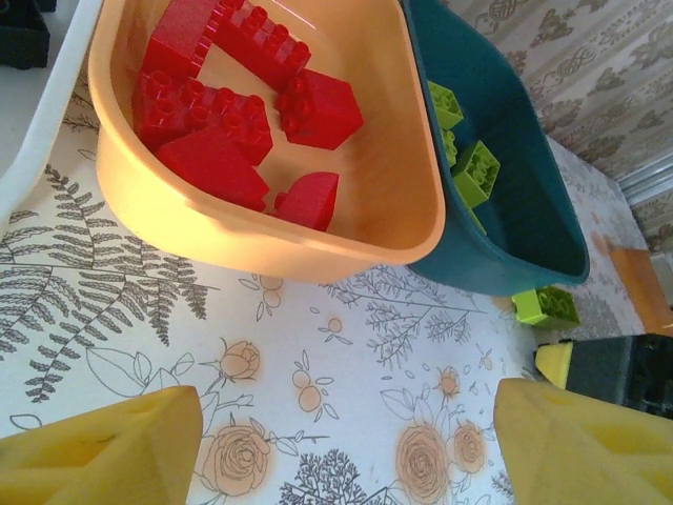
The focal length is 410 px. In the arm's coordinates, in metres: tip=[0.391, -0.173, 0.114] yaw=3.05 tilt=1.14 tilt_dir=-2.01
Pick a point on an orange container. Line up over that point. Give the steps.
Orange container: pixel (389, 210)
Spot straight below the gripper: (200, 448)
Gap right in the picture ≈ 0.072 m
Gap up in the picture ≈ 0.124 m
Picture right, in the arm's axes = (cos(yaw), sin(yaw)) = (cos(3.05), sin(3.05)) = (-0.996, 0.091)
Picture up, in the arm's axes = (-sin(yaw), cos(yaw)) = (-0.091, -0.996)
Move = gap right × picture right + gap up × picture up = 0.072 × (-0.996, 0.091) + 0.124 × (-0.091, -0.996) = (-0.083, -0.117) m
New position = tip + move = (0.391, -0.173) + (-0.083, -0.117) = (0.308, -0.290) m
Length of the move = √((-0.083)² + (-0.117)²) = 0.143 m
Lined up already (within 0.02 m)? 0.143 ≥ 0.02, so no
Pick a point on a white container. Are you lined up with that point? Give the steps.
White container: pixel (26, 105)
Spot straight below the gripper: (200, 448)
Gap right in the picture ≈ -0.101 m
Gap up in the picture ≈ 0.121 m
Picture right, in the arm's axes = (cos(yaw), sin(yaw)) = (cos(3.05), sin(3.05)) = (-0.996, 0.091)
Picture up, in the arm's axes = (-sin(yaw), cos(yaw)) = (-0.091, -0.996)
Move = gap right × picture right + gap up × picture up = -0.101 × (-0.996, 0.091) + 0.121 × (-0.091, -0.996) = (0.090, -0.130) m
New position = tip + move = (0.391, -0.173) + (0.090, -0.130) = (0.481, -0.303) m
Length of the move = √(0.090² + (-0.130)²) = 0.158 m
Lined up (within 0.02 m)? 0.158 ≥ 0.02, so no
